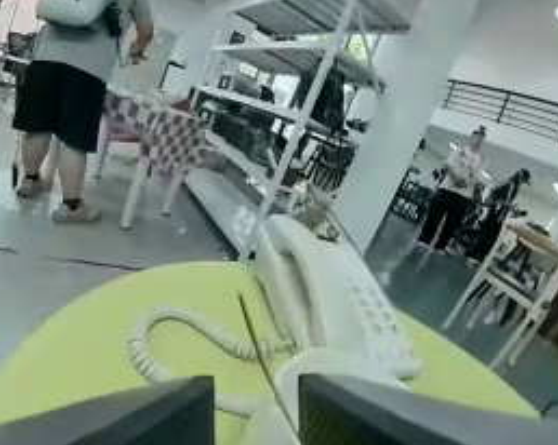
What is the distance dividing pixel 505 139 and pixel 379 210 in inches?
169.97

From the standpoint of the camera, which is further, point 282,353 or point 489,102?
point 489,102

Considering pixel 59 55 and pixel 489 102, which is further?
pixel 489 102

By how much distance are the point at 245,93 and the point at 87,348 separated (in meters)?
2.80

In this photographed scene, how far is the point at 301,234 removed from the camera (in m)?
0.37

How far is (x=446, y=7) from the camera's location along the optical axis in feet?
4.83

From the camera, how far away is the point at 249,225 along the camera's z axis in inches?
87.31

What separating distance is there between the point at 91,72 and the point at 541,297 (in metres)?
2.33

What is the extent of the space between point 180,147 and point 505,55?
5.52 metres

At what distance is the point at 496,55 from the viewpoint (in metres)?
4.59

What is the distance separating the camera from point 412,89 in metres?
1.63

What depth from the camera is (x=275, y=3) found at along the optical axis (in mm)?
2103

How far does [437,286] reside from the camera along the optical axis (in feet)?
8.52

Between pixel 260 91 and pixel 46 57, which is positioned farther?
pixel 260 91

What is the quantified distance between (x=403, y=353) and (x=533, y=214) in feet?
20.57

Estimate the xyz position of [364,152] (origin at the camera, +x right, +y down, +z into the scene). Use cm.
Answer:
(48.1, -39.1, 178.9)

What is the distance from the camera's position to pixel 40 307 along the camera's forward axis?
38.17 inches

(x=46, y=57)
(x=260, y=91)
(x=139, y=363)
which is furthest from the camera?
(x=260, y=91)

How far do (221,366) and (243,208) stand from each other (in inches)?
90.72

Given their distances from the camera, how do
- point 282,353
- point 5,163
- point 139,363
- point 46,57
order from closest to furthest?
point 139,363 < point 282,353 < point 46,57 < point 5,163

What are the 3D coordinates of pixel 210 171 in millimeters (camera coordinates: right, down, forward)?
(-679, -510, 3188)

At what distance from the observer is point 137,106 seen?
1.56 metres

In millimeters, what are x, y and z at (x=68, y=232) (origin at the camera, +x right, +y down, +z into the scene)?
(-1060, 57, 1452)
